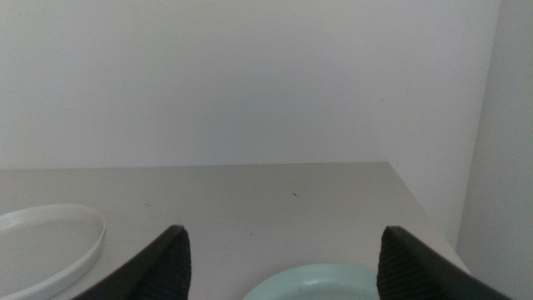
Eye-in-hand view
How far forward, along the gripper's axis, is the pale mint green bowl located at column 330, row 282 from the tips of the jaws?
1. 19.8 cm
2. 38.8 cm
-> 1
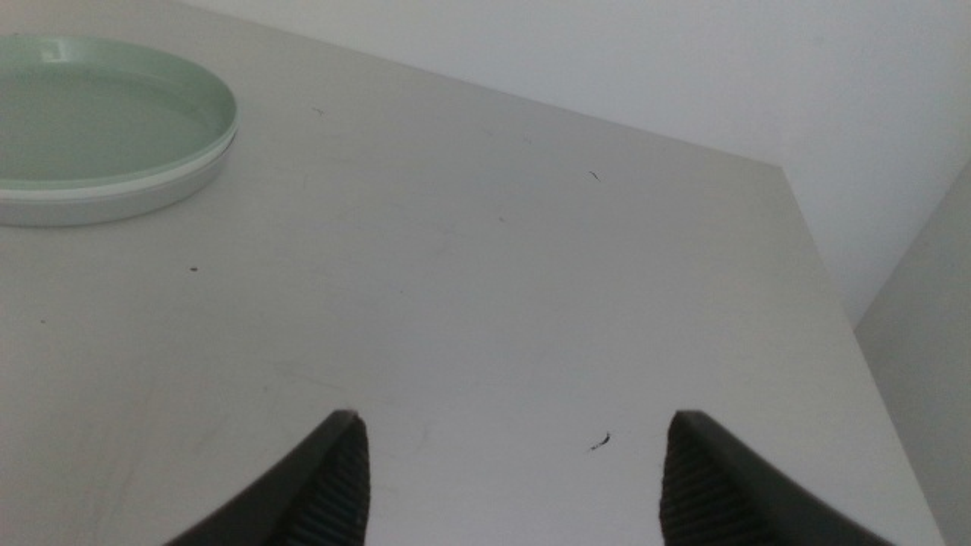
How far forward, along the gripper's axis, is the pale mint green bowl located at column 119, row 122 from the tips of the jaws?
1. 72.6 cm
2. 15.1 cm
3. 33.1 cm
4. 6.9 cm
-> 3
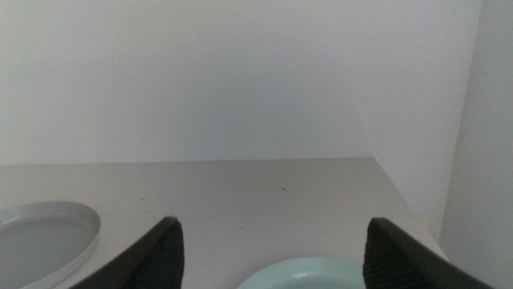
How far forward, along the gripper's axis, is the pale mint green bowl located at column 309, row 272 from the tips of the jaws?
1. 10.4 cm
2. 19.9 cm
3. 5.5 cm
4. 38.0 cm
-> 2
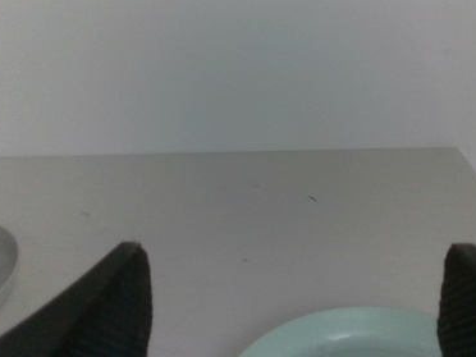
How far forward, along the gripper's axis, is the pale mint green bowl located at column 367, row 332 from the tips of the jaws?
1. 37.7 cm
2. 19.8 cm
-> 2
